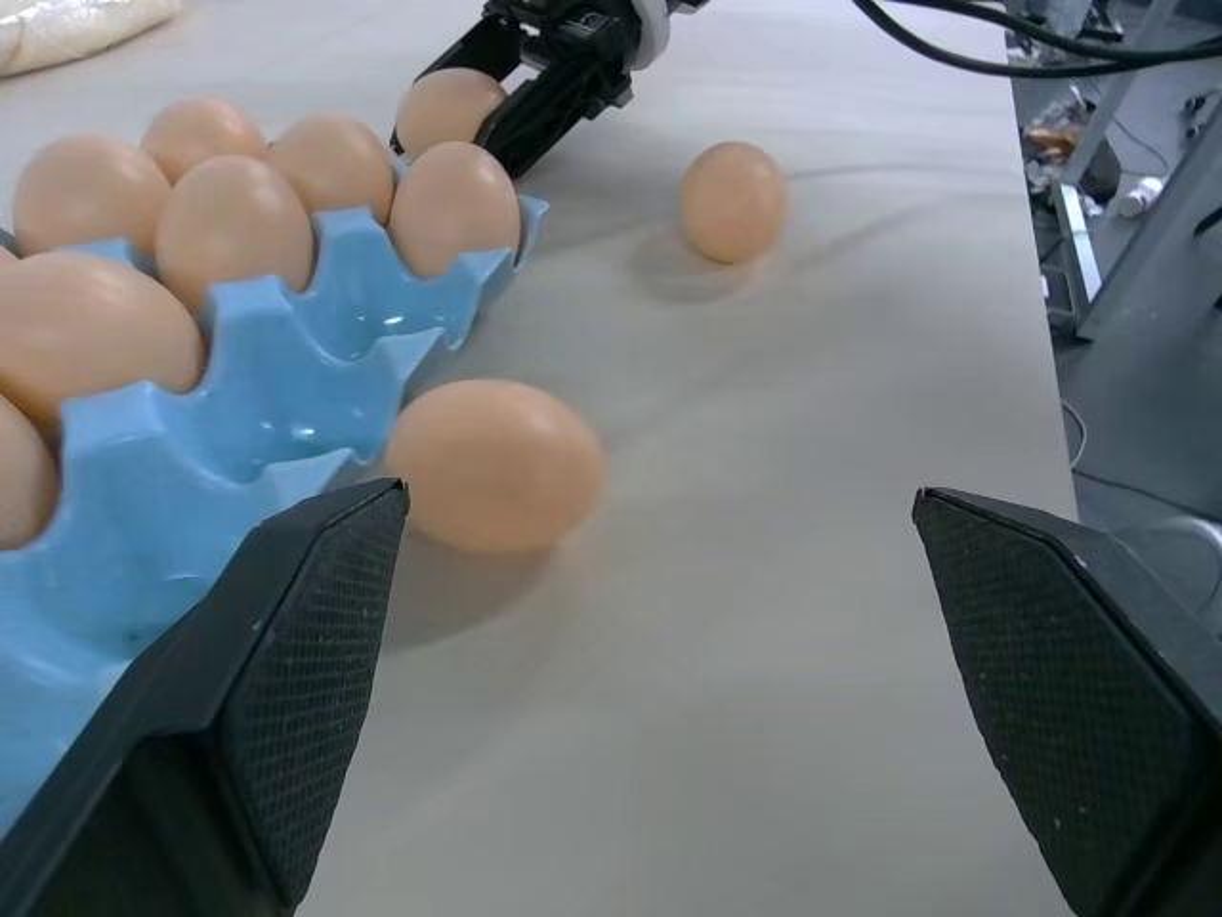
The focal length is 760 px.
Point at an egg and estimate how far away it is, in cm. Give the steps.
Location: (499, 463)
Edge pixels: (388, 466), (602, 466)
Apparent span = 602 - 388 = 214 px
Physical span ≈ 4.8 cm
Distance from the camera = focal length * physical span / apparent span = 760 * 4.8 / 214 = 17.0 cm
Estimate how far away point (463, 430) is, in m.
0.163
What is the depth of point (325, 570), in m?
0.073
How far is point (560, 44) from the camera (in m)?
0.281
